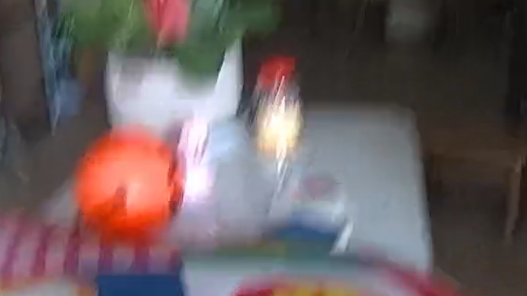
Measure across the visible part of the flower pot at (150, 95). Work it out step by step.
Physical size ≈ 24.5 cm
Edges: (106, 97), (241, 86)
Size in pixels = √((241 − 106)² + (97 − 86)²) = 135 px
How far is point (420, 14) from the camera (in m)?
3.89
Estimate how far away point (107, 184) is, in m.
0.82
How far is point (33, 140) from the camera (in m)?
2.50
